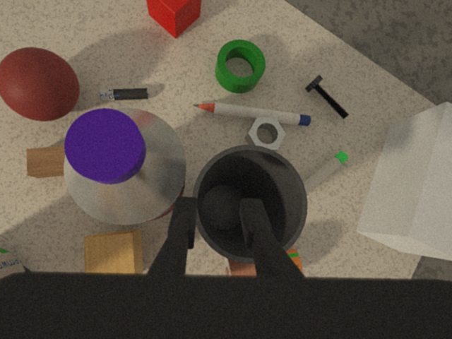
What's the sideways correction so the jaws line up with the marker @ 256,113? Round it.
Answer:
right by 4 centimetres
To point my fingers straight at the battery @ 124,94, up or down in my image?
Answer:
up
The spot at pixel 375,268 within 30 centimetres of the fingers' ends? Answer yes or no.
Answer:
yes
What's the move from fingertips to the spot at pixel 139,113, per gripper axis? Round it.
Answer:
left by 4 centimetres, up by 4 centimetres, forward by 4 centimetres
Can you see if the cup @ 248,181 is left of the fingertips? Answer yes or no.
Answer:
no
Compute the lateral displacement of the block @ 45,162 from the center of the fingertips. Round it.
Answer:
left by 14 centimetres
